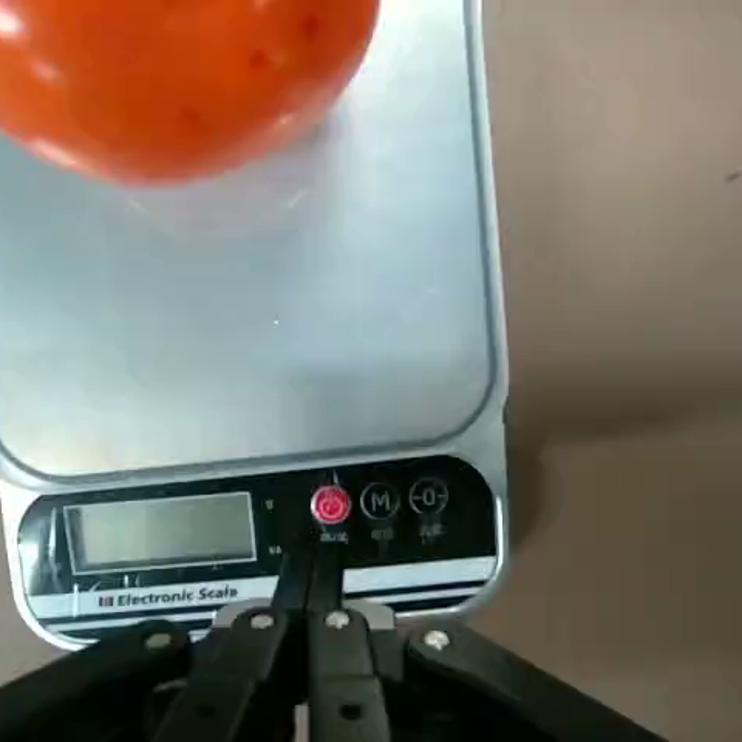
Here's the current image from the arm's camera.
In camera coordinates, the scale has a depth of 6 in.
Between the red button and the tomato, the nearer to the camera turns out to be the tomato.
